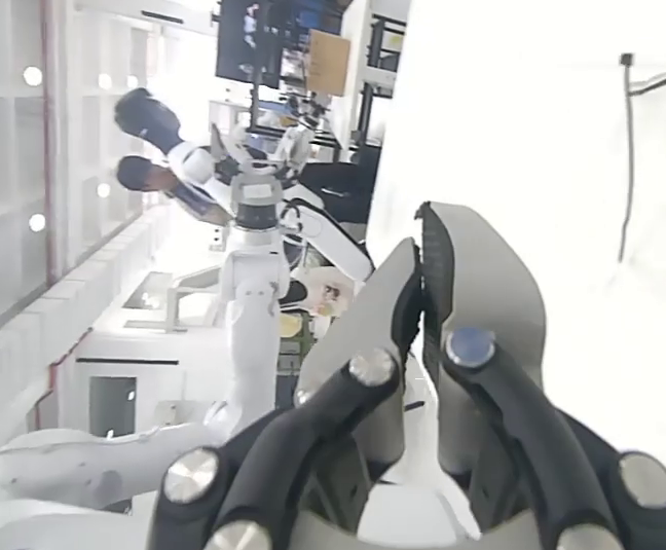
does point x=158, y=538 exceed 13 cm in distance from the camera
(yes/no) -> no
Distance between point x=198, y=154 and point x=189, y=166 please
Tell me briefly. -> Straight line: 5.3 cm.
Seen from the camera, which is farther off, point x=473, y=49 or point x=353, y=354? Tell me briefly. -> Looks like point x=473, y=49.
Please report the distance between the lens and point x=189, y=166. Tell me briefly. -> 175.9 cm or so.
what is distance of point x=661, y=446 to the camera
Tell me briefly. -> 17.9 cm from the camera.
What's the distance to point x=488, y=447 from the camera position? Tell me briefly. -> The camera is 8.1 cm from point x=488, y=447.
